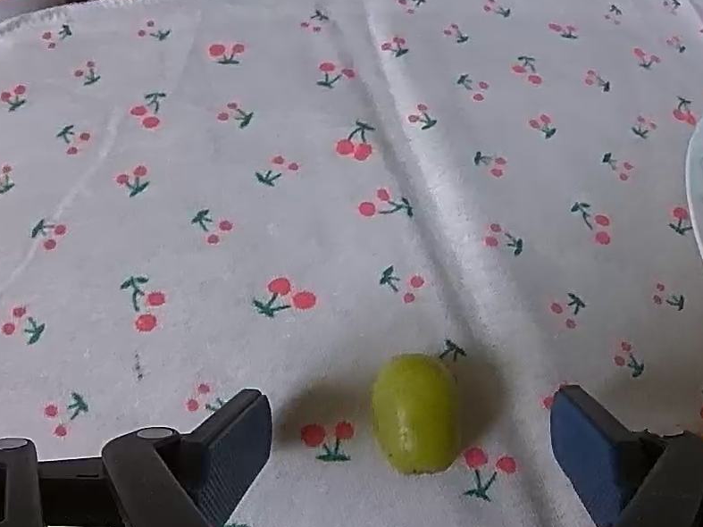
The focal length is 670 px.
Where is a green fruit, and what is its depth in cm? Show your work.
Position in the image: (413, 395)
Endpoints: (411, 355), (419, 472)
Apparent span = sqrt((419 - 411)^2 + (472 - 355)^2) = 117 px
Physical span: about 3.1 cm
Distance = focal length * physical span / apparent span = 670 * 3.1 / 117 = 17.8 cm
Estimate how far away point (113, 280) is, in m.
0.187
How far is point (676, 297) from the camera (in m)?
0.225
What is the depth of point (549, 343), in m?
0.203
